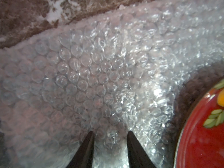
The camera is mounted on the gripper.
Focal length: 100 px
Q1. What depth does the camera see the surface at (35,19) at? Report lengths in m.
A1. Seen from the camera, the surface at (35,19) lies at a depth of 0.09 m.

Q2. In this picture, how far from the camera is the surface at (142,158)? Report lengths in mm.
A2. The distance between the lens and the surface at (142,158) is 63 mm.

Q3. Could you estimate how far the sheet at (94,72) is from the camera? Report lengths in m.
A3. The estimated depth of the sheet at (94,72) from the camera is 0.10 m.

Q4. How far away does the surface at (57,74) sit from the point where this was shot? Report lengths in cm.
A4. Seen from the camera, the surface at (57,74) lies at a depth of 9 cm.

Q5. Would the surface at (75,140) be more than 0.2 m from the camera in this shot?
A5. nope

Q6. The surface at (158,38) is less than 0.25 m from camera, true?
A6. yep

